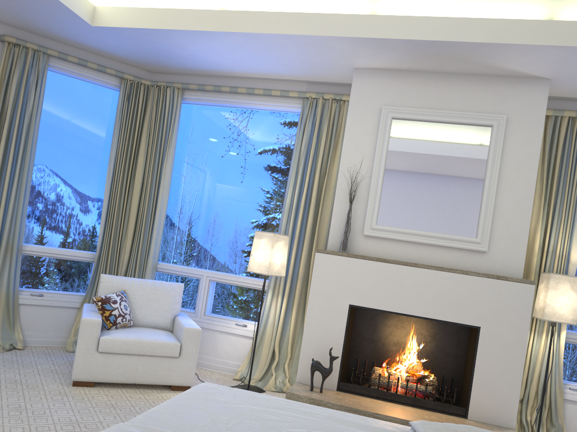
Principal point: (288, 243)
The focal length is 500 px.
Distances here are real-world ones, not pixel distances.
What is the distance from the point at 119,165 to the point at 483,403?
3.43 meters

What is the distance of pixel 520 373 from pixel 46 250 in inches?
146

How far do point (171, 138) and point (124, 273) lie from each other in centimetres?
126

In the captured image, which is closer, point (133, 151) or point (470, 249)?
point (470, 249)

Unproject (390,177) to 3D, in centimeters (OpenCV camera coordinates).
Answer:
(73, -47, 356)

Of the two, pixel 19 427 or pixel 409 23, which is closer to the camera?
pixel 19 427

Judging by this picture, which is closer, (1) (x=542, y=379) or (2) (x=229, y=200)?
(1) (x=542, y=379)

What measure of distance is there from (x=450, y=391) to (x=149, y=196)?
2.96 m

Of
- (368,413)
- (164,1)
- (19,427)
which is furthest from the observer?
(164,1)

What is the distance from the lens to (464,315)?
3.31 m

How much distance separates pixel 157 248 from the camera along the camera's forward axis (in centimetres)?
437

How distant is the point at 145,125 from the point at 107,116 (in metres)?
0.34

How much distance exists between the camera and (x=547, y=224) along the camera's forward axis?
3.64 m

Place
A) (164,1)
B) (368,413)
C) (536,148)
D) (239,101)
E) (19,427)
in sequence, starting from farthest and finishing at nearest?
(239,101) > (164,1) > (536,148) > (368,413) > (19,427)

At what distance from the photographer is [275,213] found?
13.9 feet

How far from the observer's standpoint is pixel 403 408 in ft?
10.8

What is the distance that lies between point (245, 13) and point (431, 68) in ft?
4.39

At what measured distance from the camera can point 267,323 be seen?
4.06 m

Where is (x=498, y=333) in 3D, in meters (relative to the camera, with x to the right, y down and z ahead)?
(1.37, 0.59, 3.25)

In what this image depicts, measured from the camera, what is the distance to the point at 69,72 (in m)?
4.15

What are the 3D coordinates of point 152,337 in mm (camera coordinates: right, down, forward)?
(-936, 651, 3433)

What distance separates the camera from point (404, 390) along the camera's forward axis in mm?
3479

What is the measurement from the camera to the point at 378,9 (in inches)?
128
